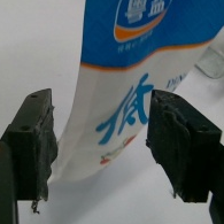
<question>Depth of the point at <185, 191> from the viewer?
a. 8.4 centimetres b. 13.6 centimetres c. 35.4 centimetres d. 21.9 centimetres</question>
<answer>a</answer>
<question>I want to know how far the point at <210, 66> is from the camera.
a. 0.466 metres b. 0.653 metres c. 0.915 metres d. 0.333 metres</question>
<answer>d</answer>
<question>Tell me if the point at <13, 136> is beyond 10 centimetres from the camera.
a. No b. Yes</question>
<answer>a</answer>
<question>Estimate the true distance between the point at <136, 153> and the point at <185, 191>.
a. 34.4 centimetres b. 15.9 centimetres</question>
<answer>b</answer>
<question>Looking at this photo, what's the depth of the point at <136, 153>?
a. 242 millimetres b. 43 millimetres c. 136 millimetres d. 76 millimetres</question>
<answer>a</answer>
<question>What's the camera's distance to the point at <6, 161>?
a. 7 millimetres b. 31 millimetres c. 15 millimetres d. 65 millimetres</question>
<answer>d</answer>
